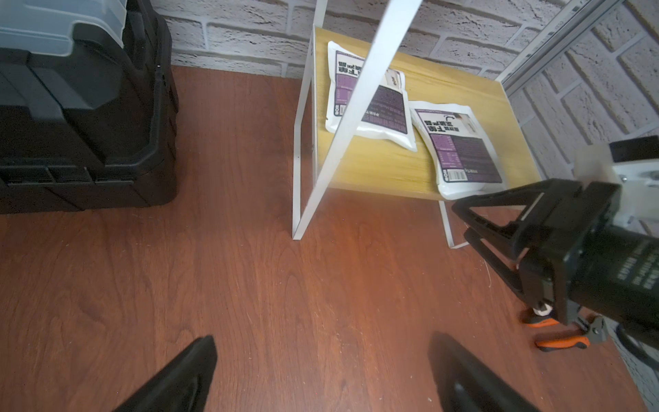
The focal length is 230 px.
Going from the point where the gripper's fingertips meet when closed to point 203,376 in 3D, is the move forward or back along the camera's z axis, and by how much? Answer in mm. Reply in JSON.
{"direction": "back", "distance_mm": 17}

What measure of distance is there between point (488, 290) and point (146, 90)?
1.793ft

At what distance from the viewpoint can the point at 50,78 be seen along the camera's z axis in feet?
0.508

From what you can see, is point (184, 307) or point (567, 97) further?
point (567, 97)

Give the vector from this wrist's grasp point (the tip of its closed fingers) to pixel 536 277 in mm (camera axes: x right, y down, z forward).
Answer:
(168, -1, 88)

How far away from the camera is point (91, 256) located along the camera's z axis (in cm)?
27.1

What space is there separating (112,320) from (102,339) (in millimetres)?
18

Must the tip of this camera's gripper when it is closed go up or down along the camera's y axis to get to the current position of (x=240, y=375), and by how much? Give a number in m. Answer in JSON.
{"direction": "down", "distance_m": 0.128}

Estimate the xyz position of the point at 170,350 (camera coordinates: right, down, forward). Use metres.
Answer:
(-0.174, 0.147, 0.260)

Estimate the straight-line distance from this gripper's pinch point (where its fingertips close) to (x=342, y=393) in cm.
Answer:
25.4

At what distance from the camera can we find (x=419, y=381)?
0.320 meters

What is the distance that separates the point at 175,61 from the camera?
0.400 m

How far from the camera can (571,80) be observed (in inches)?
19.93

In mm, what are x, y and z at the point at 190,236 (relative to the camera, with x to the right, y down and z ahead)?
(-179, 31, 307)

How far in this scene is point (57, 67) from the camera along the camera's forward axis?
156 millimetres

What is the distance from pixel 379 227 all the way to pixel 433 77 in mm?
217

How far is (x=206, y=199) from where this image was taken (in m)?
0.330

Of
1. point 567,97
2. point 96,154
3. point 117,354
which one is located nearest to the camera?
point 96,154

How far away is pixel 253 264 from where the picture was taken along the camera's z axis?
317 mm

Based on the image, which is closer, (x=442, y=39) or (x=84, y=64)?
(x=84, y=64)

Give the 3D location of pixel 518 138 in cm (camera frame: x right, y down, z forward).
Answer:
(25.7, -9.1, 30.6)

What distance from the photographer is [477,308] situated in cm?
38.7

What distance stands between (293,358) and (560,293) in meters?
0.272

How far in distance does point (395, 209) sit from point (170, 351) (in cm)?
36.9

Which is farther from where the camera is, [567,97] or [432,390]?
[567,97]

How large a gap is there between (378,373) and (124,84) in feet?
1.300

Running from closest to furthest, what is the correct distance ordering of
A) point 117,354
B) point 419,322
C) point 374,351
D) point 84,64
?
point 84,64, point 117,354, point 374,351, point 419,322
